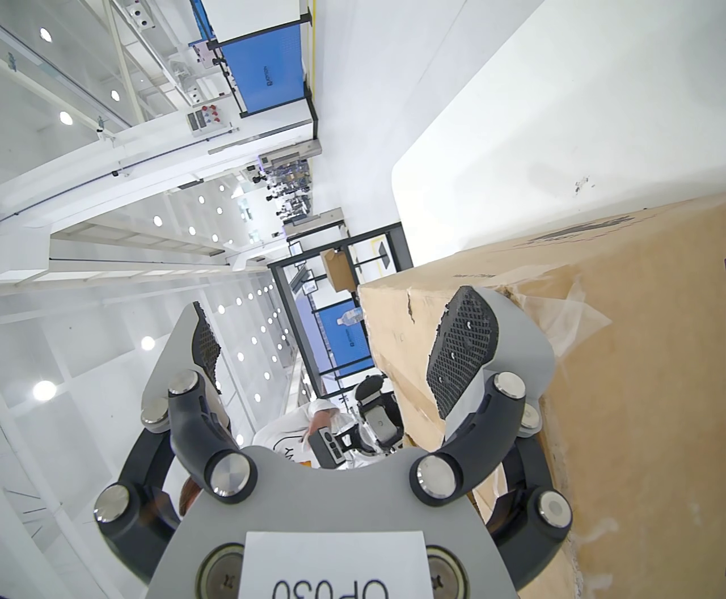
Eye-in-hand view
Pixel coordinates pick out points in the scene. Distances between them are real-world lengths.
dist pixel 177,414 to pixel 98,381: 5.0 m
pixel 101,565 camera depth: 2.9 m
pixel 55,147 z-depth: 3.0 m
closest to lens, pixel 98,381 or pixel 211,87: pixel 98,381
